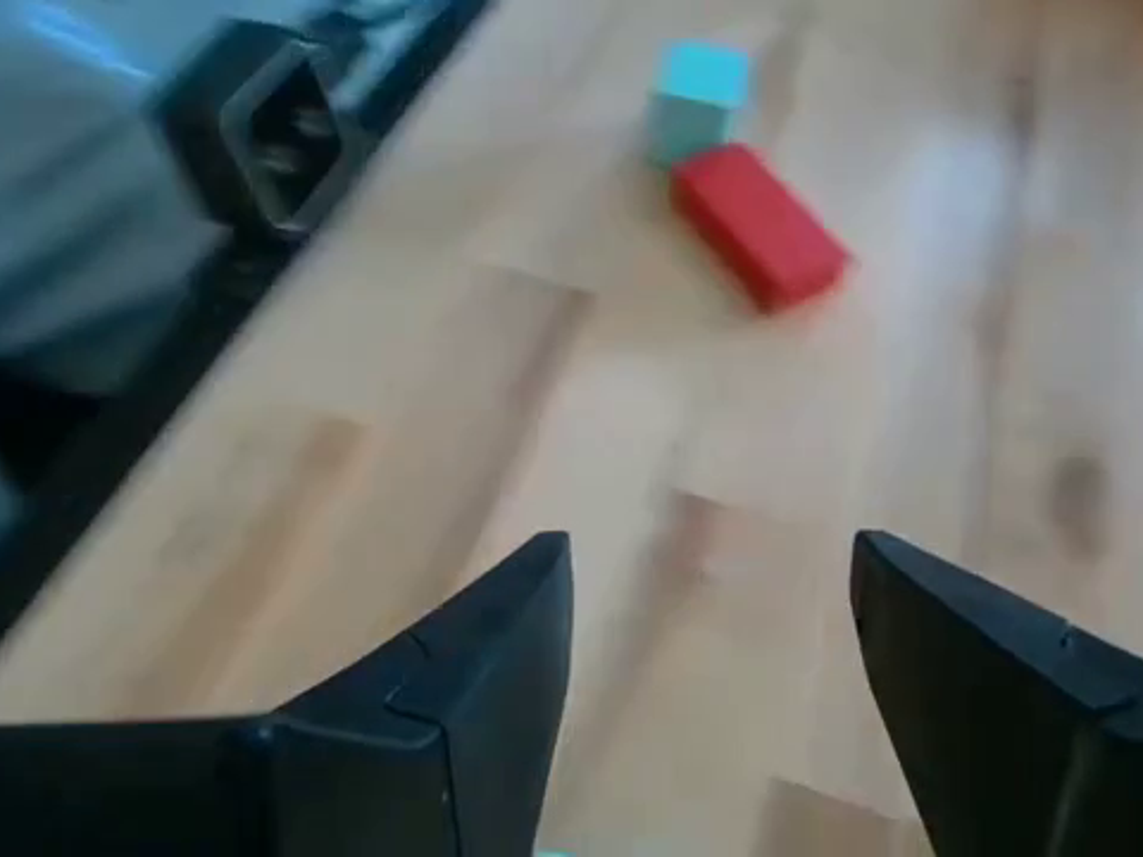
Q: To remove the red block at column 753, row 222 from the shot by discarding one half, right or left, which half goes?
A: right
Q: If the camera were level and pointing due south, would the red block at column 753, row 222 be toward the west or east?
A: west
